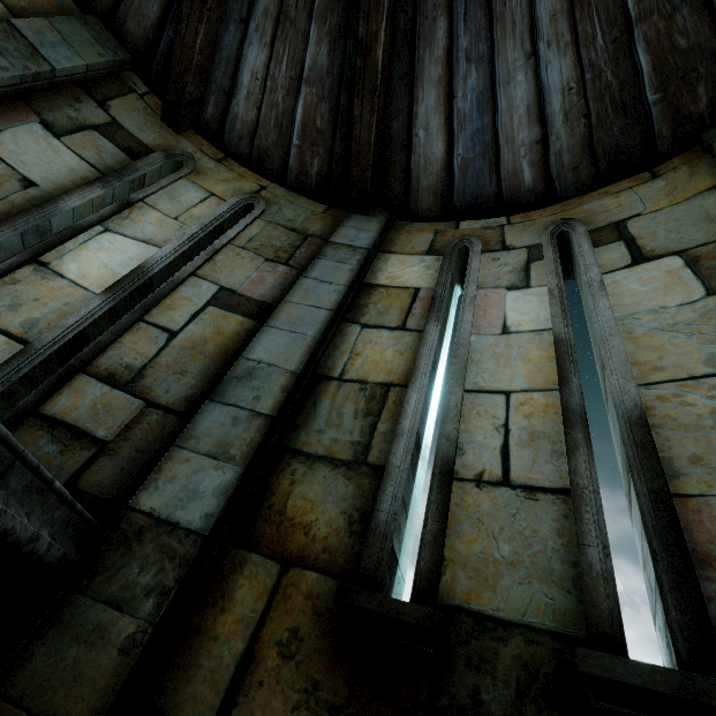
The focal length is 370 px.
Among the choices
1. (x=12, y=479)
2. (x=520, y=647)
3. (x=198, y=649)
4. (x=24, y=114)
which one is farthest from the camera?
(x=24, y=114)

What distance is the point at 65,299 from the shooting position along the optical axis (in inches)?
107

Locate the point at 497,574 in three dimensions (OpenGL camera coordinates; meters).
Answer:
(0.60, -0.93, -1.60)

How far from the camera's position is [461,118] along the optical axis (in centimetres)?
368

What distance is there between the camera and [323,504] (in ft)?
6.58

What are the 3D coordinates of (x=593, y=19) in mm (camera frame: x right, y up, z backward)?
(1896, 2738, -2978)

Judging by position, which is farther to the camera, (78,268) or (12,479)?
(78,268)

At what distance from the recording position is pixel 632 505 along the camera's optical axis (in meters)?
1.86

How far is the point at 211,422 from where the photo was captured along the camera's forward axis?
2243mm

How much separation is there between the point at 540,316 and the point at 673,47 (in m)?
2.48

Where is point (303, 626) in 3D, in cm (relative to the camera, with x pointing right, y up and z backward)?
(-24, -117, -161)

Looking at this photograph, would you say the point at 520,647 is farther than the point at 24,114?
No

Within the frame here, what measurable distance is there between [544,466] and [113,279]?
3.36m

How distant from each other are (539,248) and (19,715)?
4283mm

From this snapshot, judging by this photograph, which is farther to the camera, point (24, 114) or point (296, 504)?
point (24, 114)

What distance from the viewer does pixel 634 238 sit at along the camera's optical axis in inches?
115

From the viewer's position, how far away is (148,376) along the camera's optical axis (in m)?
2.55

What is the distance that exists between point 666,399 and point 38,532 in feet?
9.40

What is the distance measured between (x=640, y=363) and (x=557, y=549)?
3.91ft

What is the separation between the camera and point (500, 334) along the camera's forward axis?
273cm

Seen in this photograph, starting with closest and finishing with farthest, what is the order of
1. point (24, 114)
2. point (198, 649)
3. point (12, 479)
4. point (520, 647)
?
point (12, 479), point (520, 647), point (198, 649), point (24, 114)

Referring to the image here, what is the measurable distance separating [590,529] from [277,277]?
3044mm

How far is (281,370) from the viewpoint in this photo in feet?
8.42
